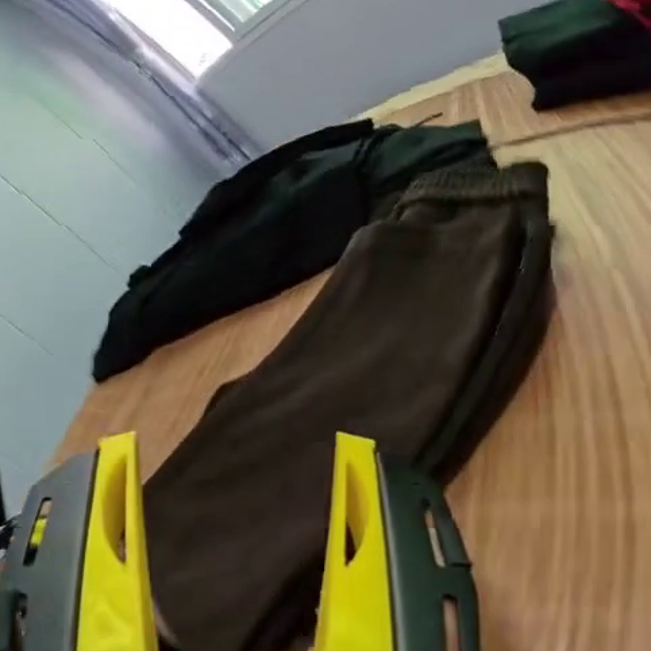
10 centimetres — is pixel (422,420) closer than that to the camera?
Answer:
no
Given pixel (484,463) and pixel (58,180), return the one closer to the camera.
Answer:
pixel (484,463)
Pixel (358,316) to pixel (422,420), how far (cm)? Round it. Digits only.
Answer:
16
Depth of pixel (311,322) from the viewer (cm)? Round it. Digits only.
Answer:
44
